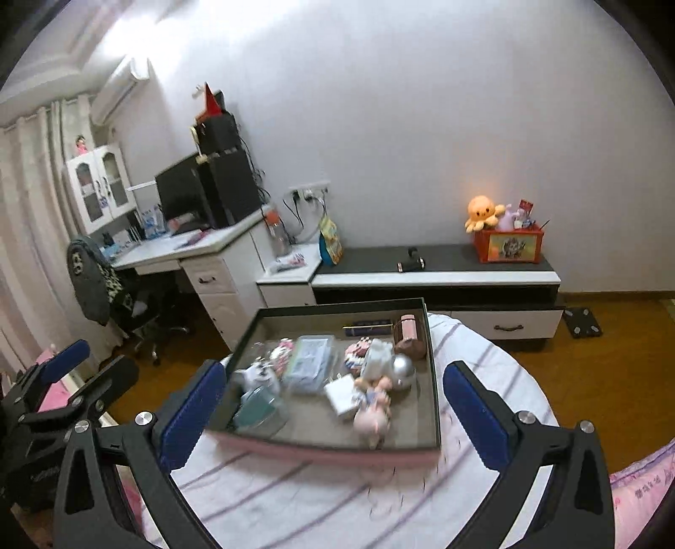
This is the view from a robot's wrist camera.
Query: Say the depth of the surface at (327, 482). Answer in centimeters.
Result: Approx. 22.9 cm.
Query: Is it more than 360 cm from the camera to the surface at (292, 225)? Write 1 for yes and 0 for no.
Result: 0
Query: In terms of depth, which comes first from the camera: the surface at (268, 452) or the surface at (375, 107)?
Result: The surface at (268, 452).
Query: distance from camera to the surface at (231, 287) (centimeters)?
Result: Approx. 116.0 cm.
